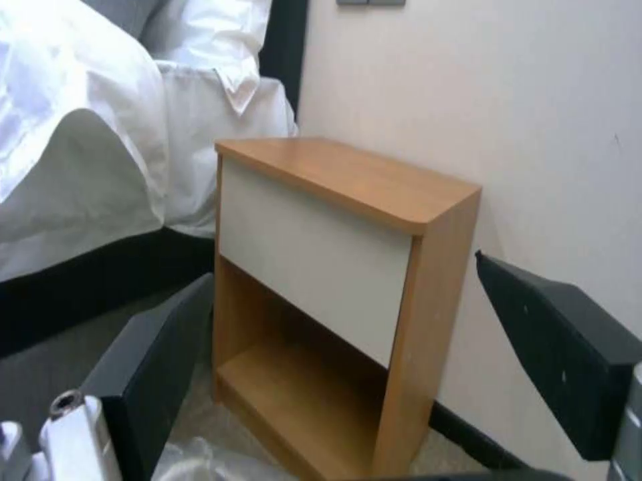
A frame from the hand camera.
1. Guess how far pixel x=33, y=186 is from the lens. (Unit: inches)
15.7 inches, roughly.
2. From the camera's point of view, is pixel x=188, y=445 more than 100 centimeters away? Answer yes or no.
No.
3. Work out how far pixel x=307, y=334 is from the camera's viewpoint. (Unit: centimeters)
88.3 centimeters, roughly.
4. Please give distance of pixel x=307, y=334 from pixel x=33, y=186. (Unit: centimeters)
I'd say 62.5 centimeters.
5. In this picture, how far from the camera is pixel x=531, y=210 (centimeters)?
Depth: 60.1 centimeters.
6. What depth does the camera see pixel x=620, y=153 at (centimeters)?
Approximately 51.5 centimeters.
